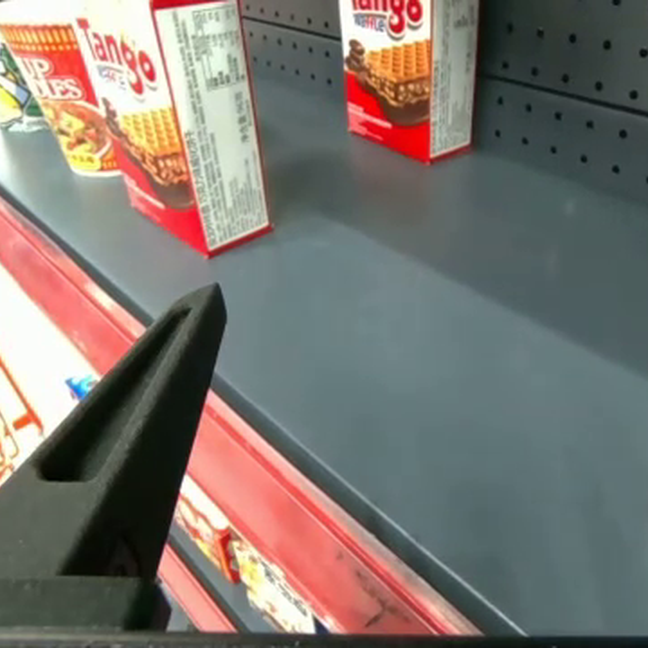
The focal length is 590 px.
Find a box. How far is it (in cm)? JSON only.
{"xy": [409, 36], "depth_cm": 32.7}
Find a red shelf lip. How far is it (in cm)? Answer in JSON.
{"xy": [369, 596], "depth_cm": 17.0}
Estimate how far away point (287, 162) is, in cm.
35.9
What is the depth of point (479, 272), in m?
0.268
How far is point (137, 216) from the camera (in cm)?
31.1
